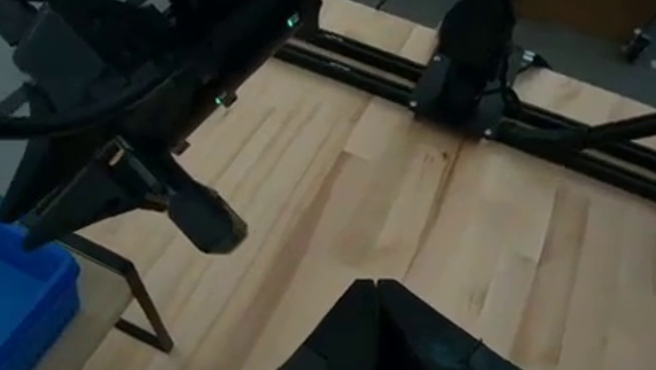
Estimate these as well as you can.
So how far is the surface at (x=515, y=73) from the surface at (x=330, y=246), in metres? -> 0.414
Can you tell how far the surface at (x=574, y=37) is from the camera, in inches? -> 87.9
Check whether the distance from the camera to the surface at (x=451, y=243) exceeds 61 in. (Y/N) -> N
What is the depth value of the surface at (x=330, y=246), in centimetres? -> 60.2
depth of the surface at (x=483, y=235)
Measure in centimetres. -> 62.8
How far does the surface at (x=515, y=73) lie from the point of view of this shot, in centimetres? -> 79.1
